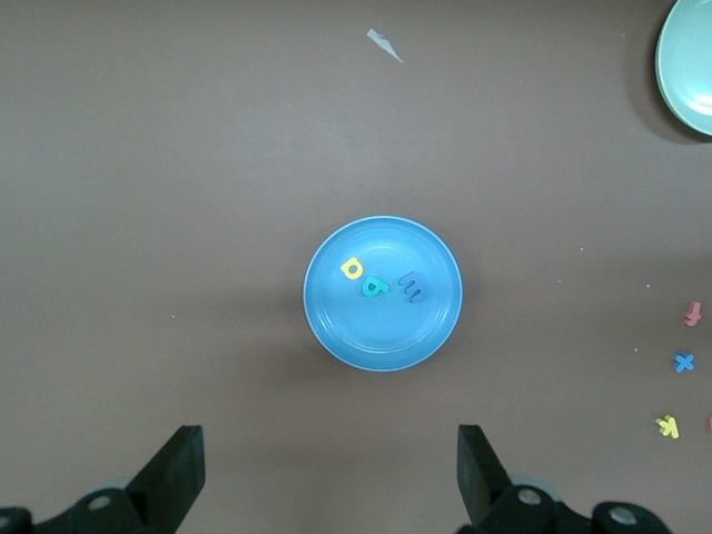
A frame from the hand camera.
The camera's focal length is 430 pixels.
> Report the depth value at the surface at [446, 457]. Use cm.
around 60.0 cm
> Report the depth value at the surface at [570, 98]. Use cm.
around 53.2 cm
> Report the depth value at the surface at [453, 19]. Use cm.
around 51.3 cm
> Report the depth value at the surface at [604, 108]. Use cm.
around 53.5 cm
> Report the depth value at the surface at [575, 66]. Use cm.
around 52.6 cm
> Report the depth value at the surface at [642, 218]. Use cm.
around 55.9 cm
